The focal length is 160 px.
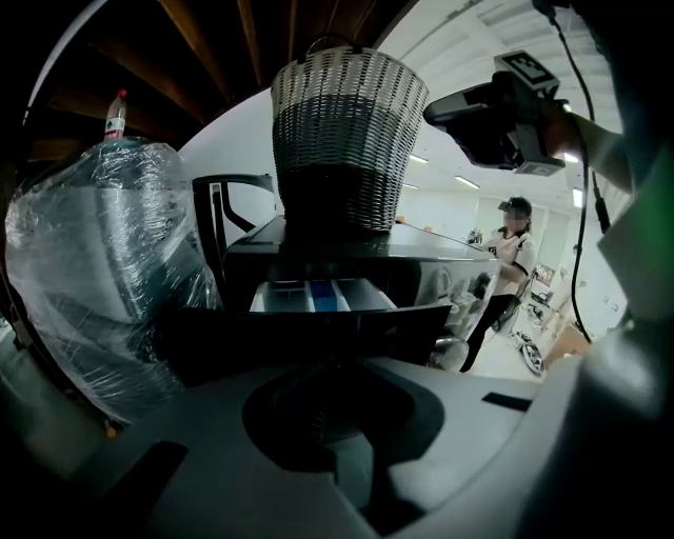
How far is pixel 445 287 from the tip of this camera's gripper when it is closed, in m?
0.229

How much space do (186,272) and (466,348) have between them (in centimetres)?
84.0

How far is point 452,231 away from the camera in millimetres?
4864

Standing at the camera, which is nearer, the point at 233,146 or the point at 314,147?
the point at 314,147

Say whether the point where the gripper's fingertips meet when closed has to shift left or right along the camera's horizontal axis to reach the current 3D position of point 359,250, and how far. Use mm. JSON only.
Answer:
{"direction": "right", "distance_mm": 26}

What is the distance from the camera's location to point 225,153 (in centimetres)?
106.1

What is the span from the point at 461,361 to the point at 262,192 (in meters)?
1.250

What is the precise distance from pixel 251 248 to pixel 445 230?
6.491m

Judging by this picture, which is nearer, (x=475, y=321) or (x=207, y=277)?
(x=475, y=321)

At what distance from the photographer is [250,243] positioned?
20.9 centimetres

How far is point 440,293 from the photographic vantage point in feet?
0.803

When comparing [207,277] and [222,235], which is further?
[222,235]

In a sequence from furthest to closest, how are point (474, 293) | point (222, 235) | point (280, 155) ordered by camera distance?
point (222, 235) → point (280, 155) → point (474, 293)

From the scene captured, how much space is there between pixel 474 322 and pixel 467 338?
62 mm

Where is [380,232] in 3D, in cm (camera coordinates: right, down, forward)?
(10.6, -9.0, 35.7)

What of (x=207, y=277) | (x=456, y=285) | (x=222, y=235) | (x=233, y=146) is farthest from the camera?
(x=233, y=146)

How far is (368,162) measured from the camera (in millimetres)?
296

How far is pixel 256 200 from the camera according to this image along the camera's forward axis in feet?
2.937

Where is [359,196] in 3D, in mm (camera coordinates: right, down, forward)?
(53, -161, 322)

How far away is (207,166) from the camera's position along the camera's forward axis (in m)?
1.069

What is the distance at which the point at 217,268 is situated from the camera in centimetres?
91.2

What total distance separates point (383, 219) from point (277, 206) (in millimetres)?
1132

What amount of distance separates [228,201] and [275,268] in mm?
949

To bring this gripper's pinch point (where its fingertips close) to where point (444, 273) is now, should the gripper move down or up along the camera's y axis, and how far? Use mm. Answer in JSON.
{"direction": "up", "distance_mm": 49}

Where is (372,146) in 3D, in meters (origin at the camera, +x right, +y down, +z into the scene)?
(0.078, -0.263, 0.282)

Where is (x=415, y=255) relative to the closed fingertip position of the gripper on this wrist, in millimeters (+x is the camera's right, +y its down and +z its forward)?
(108, -76, 105)

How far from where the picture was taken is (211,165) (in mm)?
1075
